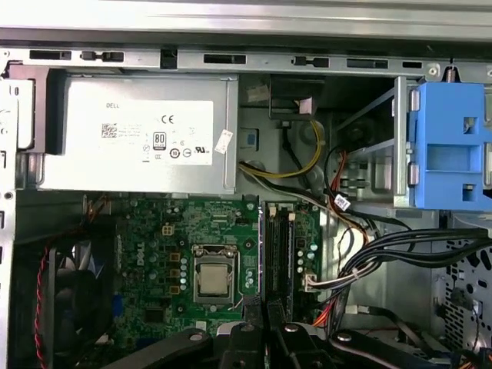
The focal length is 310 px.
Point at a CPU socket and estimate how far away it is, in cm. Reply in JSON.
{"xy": [214, 264], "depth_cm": 33.6}
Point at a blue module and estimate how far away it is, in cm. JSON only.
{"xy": [448, 132], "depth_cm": 19.1}
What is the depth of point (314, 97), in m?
0.20
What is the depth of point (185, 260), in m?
0.34
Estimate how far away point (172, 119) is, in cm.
20.3
